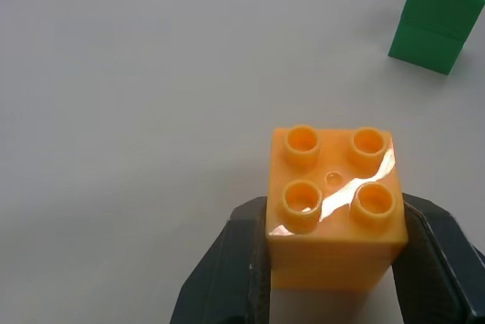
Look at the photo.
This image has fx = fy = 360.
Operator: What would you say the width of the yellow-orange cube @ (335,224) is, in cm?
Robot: About 3.2 cm across.
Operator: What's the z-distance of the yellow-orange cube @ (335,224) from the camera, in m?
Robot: About 0.082 m from the camera.
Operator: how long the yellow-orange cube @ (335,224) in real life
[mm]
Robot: Maybe 44 mm.
